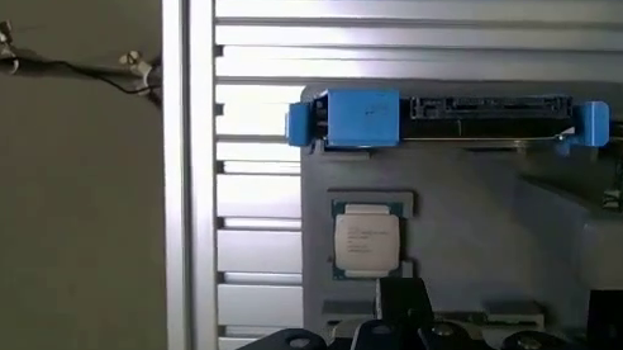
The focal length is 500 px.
The breadth of the cpu is about 4.3 cm.
The cpu is at a depth of 31.8 cm.
